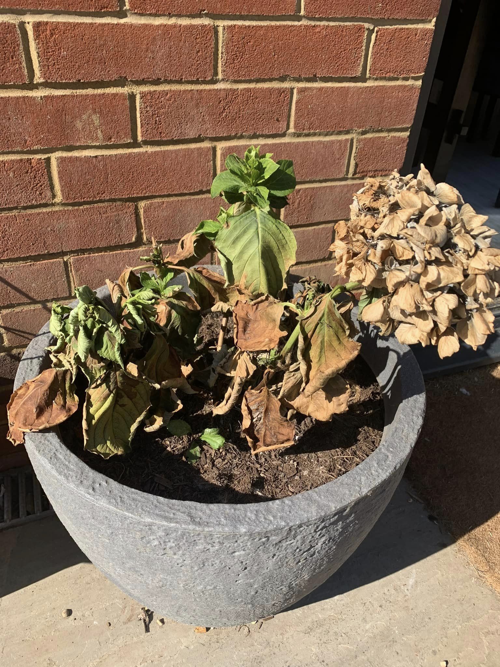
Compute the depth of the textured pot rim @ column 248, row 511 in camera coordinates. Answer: 30.3 in
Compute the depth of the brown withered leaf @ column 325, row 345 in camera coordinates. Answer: 32.0 in
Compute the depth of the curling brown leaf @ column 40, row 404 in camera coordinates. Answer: 32.1 in
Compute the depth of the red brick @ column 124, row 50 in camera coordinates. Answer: 36.3 in
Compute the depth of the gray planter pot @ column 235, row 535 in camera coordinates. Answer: 29.8 in
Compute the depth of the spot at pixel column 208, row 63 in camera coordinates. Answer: 38.1 in
